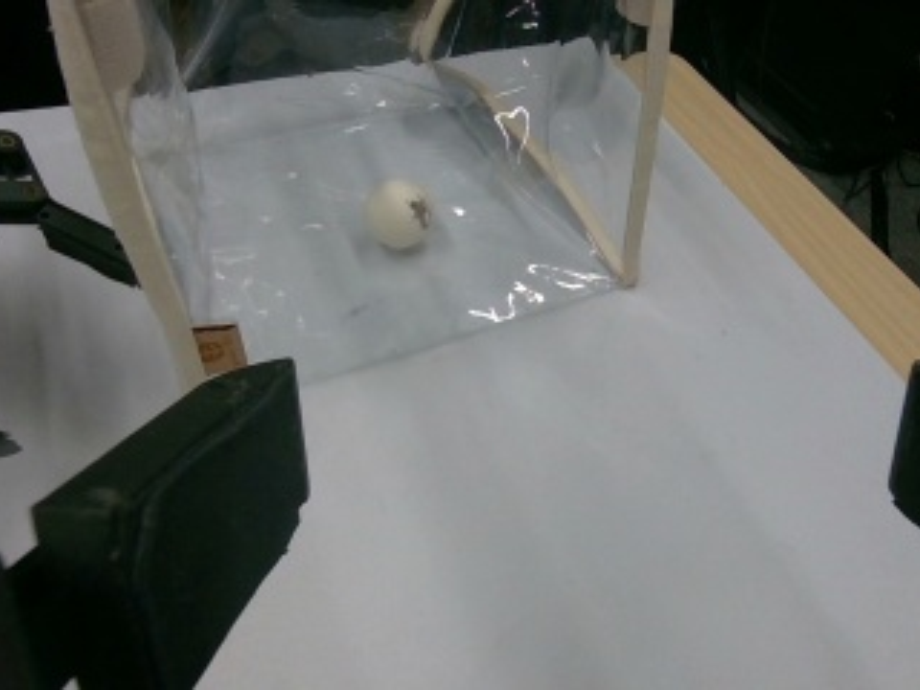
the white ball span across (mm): 37
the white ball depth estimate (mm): 359
